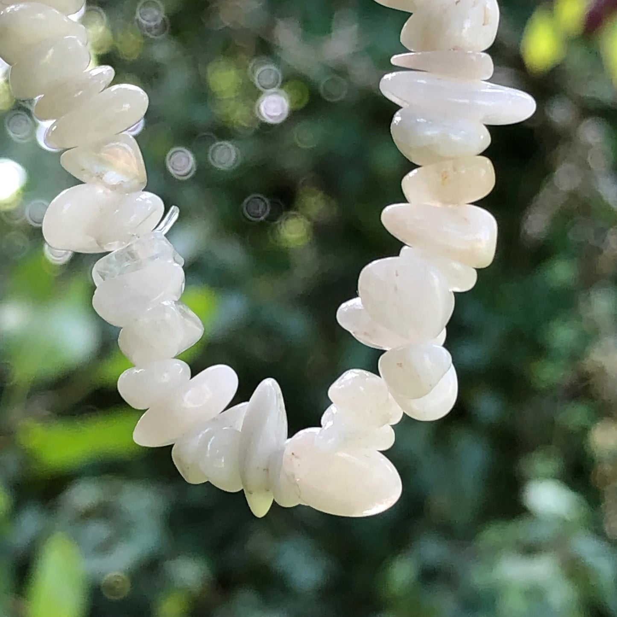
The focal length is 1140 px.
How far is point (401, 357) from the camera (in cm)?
23.7
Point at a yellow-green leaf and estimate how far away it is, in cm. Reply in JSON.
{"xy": [542, 42], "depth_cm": 42.7}
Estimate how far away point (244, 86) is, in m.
0.58
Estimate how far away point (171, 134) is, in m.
0.54
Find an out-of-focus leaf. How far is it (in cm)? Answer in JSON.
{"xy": [78, 441], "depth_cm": 41.6}
